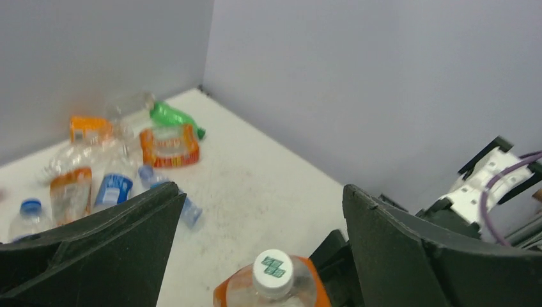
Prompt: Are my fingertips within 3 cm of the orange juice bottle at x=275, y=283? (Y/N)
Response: N

